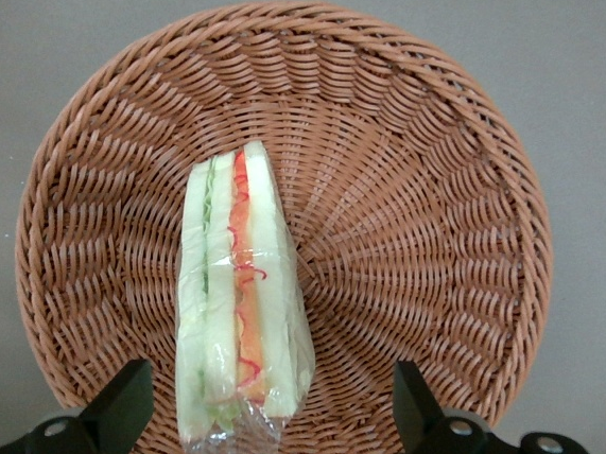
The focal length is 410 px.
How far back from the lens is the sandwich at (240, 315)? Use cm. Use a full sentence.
The estimated depth of the sandwich at (240, 315) from the camera is 17.3 cm.
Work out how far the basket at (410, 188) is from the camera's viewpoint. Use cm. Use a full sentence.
The basket at (410, 188) has a depth from the camera of 25.3 cm.
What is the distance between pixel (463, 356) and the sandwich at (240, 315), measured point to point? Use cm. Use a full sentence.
Pixel (463, 356) and the sandwich at (240, 315) are 14.8 cm apart.
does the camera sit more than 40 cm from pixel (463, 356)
nope
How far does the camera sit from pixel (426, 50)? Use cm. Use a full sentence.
The depth of pixel (426, 50) is 20.2 cm.
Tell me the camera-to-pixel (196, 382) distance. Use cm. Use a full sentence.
Seen from the camera, pixel (196, 382) lies at a depth of 16.0 cm.
